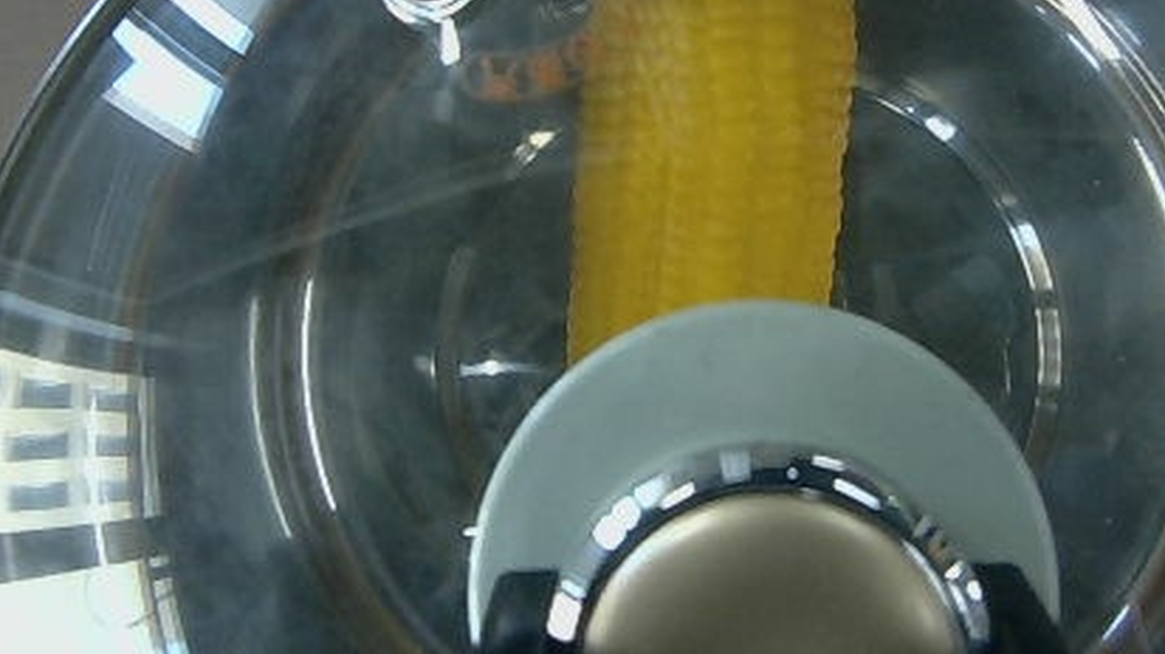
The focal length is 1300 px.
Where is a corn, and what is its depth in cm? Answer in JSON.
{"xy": [709, 142], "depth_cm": 22.4}
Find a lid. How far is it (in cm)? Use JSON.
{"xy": [1163, 190], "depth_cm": 25.0}
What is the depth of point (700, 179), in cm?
22.5
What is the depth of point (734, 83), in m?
0.223
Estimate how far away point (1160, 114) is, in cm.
24.0
